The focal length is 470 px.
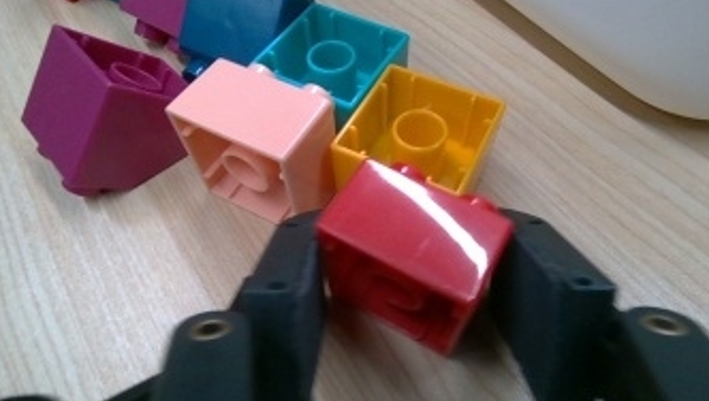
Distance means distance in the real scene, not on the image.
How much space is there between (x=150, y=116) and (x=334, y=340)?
0.07 metres

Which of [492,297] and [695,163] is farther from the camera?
[695,163]

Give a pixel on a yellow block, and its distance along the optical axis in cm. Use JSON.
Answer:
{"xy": [421, 126], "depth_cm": 9.9}

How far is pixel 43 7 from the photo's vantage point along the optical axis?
0.584 feet

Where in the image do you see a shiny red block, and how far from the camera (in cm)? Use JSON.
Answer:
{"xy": [411, 252], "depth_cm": 7.6}

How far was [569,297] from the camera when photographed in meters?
0.07

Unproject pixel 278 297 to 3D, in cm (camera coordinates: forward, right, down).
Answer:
(6.8, -1.1, 1.4)

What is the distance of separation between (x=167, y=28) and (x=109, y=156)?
0.165 feet

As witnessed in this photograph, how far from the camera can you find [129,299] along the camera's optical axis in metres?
0.11

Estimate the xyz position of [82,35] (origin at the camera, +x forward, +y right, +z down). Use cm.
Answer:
(12.6, -7.2, -4.4)

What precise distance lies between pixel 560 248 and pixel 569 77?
0.09 meters

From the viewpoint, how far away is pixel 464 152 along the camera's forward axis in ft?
0.39

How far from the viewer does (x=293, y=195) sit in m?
0.09

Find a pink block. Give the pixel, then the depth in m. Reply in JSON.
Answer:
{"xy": [255, 139], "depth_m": 0.098}

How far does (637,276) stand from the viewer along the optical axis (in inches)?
4.31

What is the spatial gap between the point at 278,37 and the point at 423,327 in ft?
0.28

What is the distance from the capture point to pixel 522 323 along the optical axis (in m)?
0.08

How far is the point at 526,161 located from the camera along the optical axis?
13.0 cm

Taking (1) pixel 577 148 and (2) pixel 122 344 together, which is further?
(1) pixel 577 148
